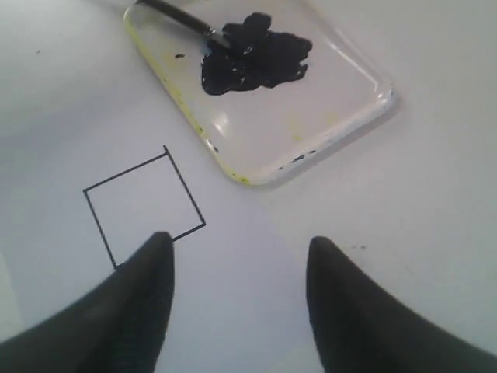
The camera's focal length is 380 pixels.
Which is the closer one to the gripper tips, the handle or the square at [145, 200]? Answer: Closest is the square.
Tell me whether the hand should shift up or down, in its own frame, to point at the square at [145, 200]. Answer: It's down.
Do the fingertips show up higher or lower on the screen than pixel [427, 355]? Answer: In the picture, the fingertips appear higher than pixel [427, 355].
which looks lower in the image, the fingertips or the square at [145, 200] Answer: In the image, the fingertips appear lower than the square at [145, 200].
